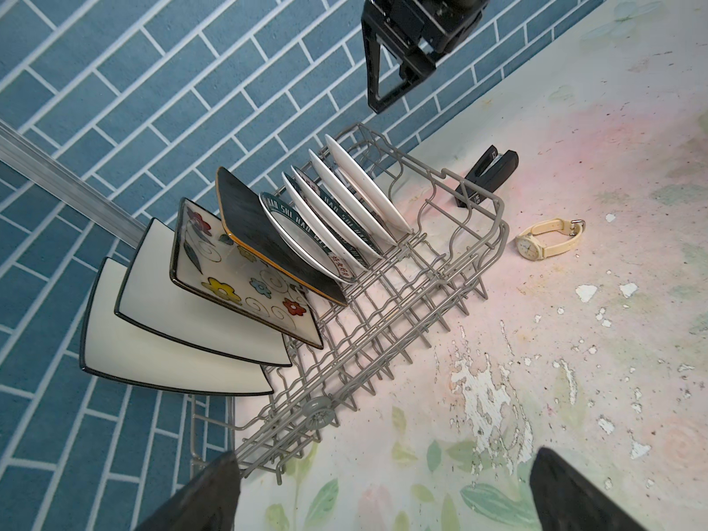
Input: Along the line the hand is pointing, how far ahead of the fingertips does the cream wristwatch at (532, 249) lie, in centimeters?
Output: About 27.1cm.
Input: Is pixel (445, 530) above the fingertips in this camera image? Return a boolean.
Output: False.
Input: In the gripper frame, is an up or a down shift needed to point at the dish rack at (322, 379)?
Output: Down.
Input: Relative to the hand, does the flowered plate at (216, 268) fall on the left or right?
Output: Left.
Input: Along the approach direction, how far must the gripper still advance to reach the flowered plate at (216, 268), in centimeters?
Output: About 26.7cm.
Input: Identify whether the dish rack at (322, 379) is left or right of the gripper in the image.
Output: Left.
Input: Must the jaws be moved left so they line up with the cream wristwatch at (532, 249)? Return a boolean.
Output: False
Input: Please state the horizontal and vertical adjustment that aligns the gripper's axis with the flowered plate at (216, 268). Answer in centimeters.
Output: Left 20.5cm, down 5.8cm.
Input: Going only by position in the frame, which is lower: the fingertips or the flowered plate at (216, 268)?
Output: The fingertips.
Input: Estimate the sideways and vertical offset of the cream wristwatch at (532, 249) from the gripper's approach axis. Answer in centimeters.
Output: Right 17.5cm, down 3.8cm.
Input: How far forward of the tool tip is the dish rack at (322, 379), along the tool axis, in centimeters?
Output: About 22.2cm.
